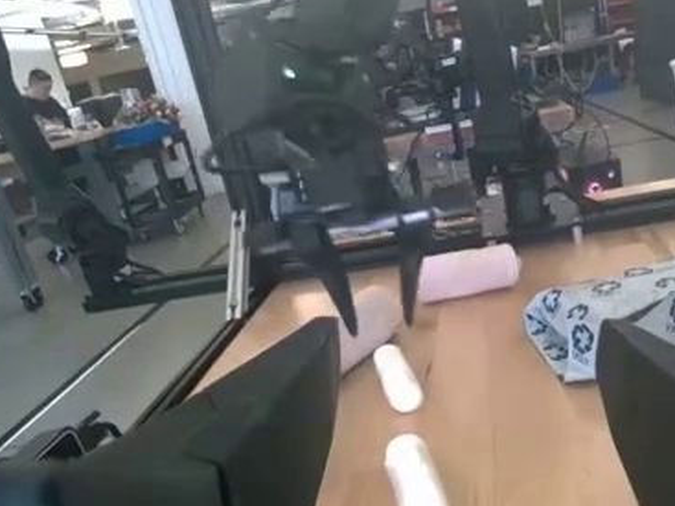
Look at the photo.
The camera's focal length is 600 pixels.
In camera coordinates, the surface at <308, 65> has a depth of 42.6 centimetres.
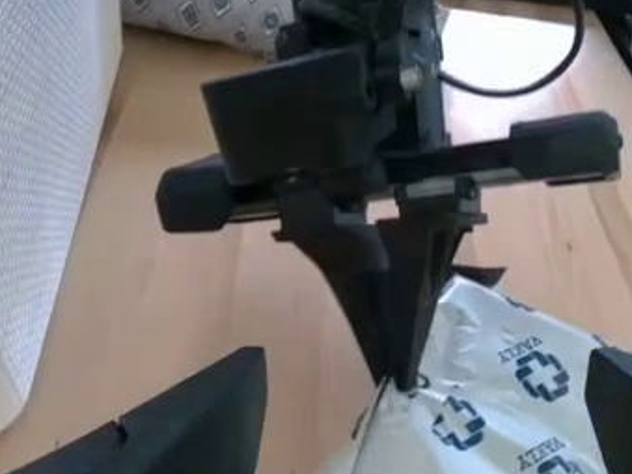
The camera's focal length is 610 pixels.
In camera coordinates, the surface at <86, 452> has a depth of 6.7 centimetres.
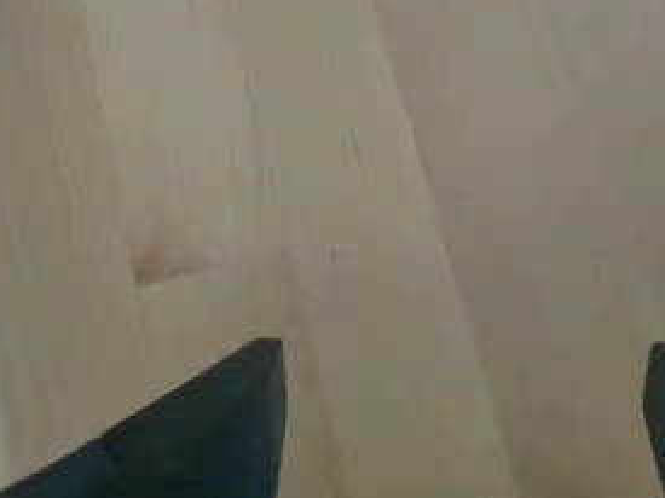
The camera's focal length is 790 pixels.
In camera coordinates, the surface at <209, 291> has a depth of 23.6 centimetres.
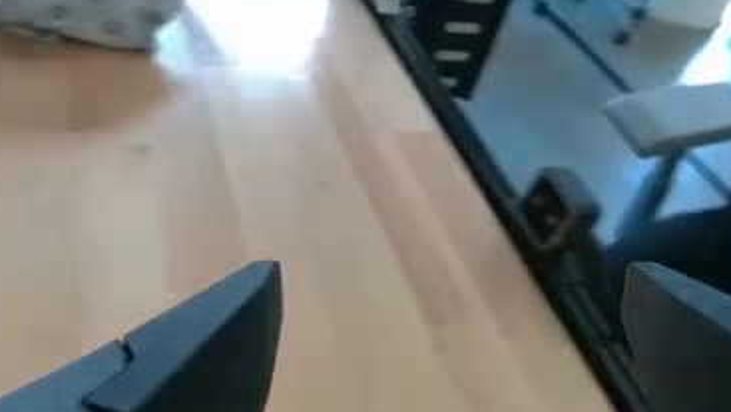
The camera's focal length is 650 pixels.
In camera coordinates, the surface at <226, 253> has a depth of 39.8 centimetres.
